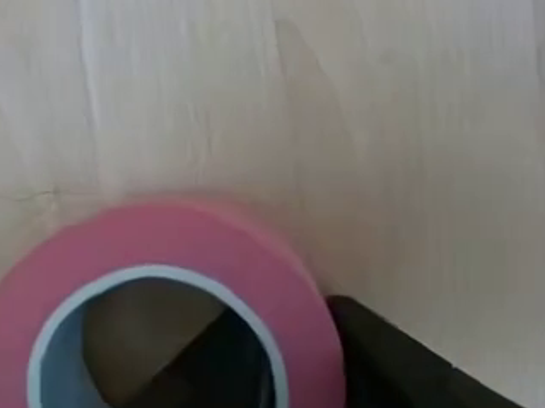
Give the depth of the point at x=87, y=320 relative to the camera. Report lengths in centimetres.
about 10.8 centimetres
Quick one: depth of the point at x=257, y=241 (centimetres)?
about 8.5 centimetres
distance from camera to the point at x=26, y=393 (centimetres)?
about 8.6 centimetres
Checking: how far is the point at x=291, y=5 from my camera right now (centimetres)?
about 10.5 centimetres
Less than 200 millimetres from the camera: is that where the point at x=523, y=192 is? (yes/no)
yes
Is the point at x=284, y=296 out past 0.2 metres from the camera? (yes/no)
no
